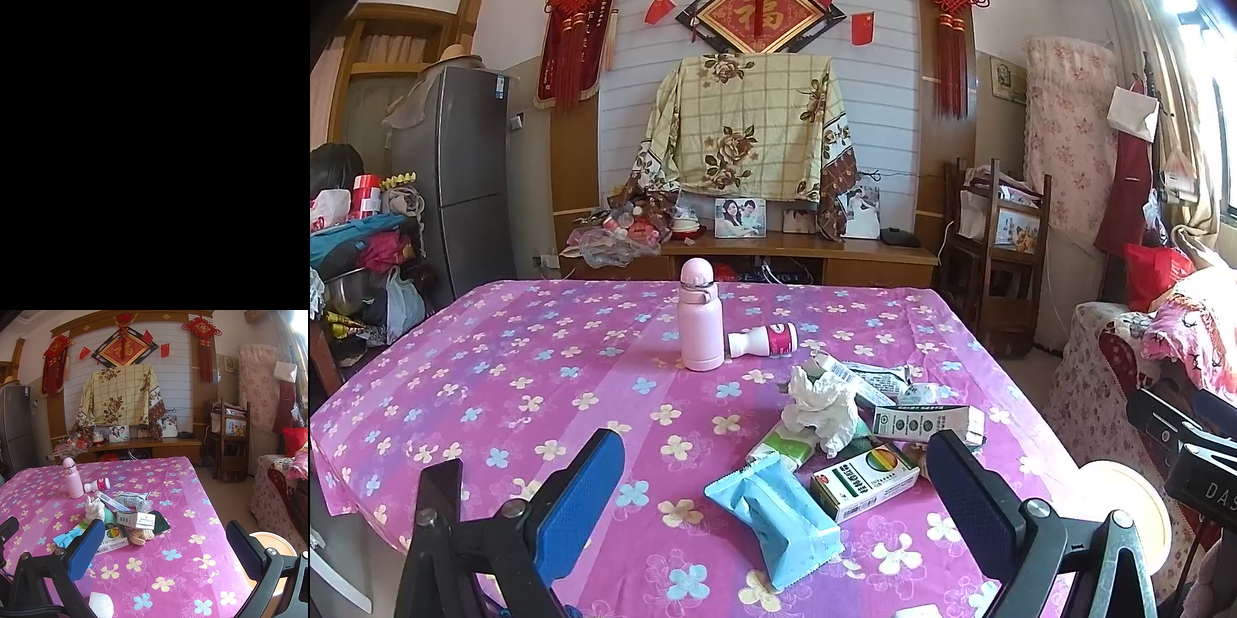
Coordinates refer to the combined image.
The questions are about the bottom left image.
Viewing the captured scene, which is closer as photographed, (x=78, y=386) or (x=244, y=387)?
(x=244, y=387)

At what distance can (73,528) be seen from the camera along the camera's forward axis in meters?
0.38

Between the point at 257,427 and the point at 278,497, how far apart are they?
43.01 inches

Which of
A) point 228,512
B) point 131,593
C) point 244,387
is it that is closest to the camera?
point 131,593

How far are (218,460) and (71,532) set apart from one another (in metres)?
1.49

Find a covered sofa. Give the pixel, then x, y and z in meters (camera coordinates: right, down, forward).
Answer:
(266, 495), at (0.728, 0.191, 0.720)

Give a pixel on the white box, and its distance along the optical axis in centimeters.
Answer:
(136, 519), 29.0 centimeters

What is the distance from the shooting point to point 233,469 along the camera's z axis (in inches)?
55.18

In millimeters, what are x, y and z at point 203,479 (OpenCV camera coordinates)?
(556, 171, 1572)

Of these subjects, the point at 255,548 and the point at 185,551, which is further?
the point at 185,551

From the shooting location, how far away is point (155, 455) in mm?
1636

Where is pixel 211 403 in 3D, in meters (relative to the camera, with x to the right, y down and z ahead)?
(0.686, -0.762, 1.590)

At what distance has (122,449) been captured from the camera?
1.69 metres

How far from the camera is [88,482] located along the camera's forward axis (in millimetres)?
675

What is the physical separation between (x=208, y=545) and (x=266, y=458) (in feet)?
2.63

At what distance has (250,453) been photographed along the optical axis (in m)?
1.44

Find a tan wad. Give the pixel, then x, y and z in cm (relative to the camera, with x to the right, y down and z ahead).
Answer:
(140, 535), at (-3.5, 17.6, 32.7)

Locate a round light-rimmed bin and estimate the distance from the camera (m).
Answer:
(279, 541), 0.327 m

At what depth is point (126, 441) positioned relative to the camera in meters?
1.73

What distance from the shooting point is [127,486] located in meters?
0.62

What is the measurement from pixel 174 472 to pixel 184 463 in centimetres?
13.2
